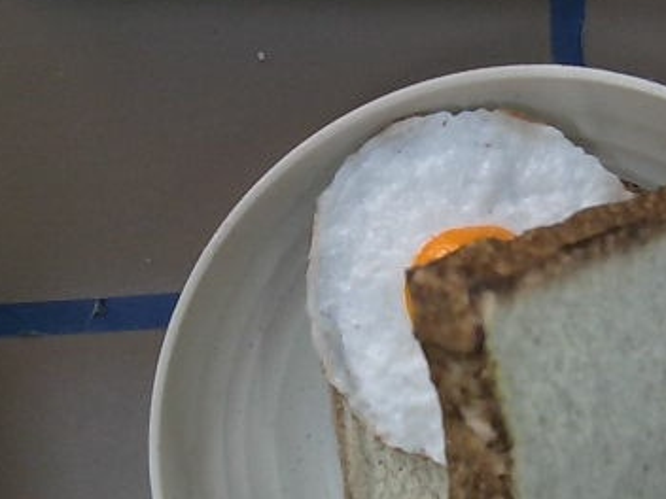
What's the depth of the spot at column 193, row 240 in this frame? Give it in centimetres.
25.9
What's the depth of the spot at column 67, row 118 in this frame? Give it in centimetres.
26.6
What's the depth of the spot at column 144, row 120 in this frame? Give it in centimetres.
26.2
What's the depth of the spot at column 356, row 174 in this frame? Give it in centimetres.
22.6
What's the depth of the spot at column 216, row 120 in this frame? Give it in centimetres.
25.8
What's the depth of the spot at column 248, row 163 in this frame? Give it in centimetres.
25.7
